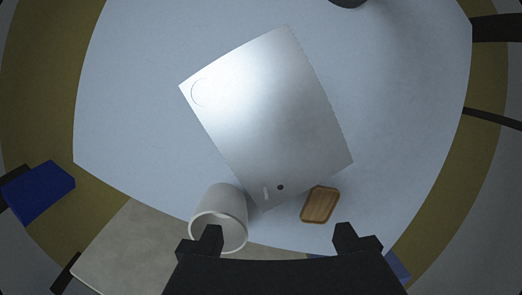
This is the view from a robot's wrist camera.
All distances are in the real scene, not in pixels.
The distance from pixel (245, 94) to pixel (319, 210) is 8.6 inches.
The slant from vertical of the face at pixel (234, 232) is 2 deg.
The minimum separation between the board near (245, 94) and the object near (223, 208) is 0.4 inches.
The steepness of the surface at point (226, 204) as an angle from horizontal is 89 deg.
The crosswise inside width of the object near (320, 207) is 2.0 inches.
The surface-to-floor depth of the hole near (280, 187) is 0.5 inches.
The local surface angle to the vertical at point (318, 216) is 90 deg.
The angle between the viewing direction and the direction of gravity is 17 deg.
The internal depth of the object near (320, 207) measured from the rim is 0.3 inches.
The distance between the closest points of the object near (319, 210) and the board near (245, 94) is 0.3 inches.
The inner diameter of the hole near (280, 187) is 0.4 inches.
